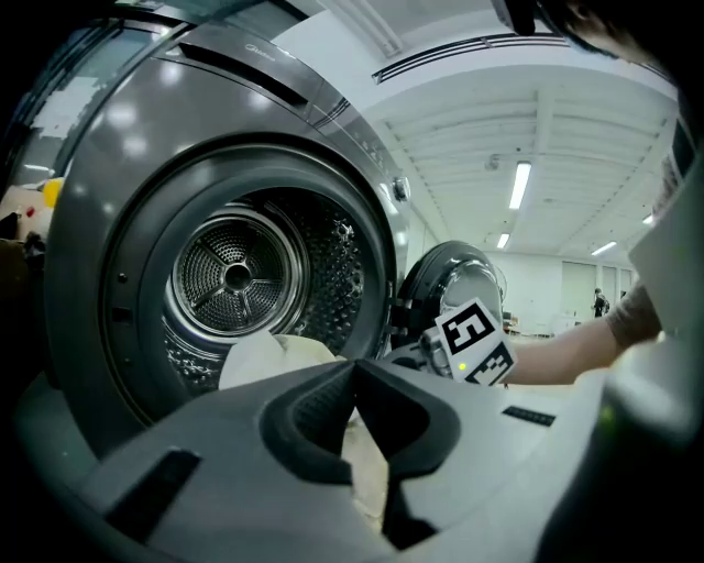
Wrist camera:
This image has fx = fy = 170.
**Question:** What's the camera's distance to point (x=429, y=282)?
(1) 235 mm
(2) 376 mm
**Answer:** 2

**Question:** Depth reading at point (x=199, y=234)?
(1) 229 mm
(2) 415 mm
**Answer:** 2

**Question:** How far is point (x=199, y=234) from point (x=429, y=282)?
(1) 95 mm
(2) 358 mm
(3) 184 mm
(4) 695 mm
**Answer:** 4

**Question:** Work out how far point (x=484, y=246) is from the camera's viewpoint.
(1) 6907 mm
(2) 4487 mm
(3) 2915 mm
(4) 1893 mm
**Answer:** 2

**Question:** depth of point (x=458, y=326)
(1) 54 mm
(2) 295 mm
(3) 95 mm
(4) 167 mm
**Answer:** 4

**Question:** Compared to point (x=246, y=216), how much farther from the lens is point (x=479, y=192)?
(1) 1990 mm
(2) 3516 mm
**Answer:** 1

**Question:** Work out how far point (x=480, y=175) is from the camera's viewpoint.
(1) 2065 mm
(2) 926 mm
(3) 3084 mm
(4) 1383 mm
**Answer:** 1

